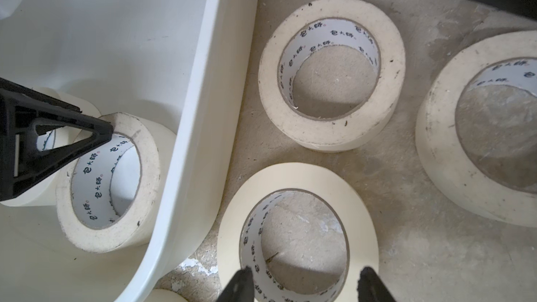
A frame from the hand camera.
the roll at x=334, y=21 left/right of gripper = right
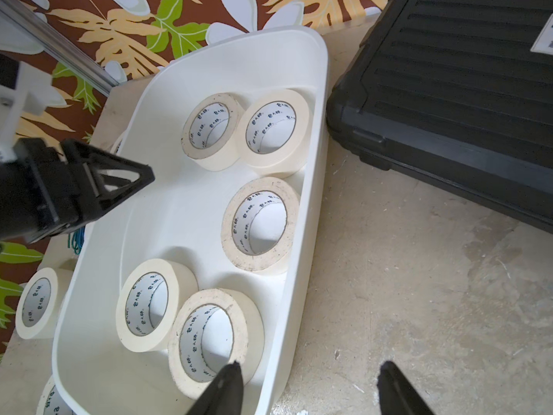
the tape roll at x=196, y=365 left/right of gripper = left
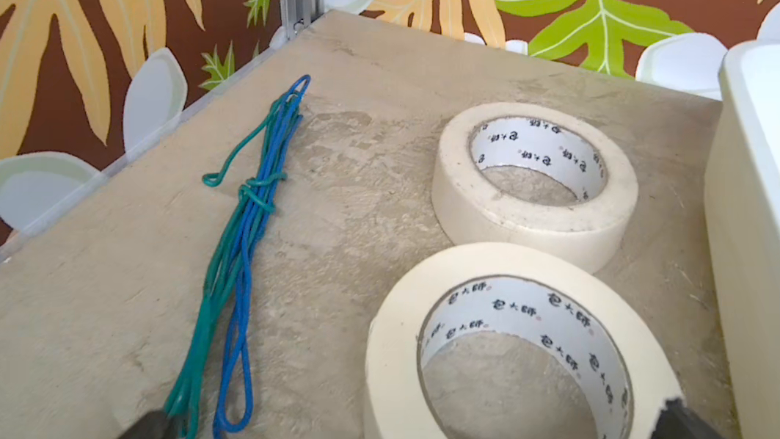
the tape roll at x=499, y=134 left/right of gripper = right
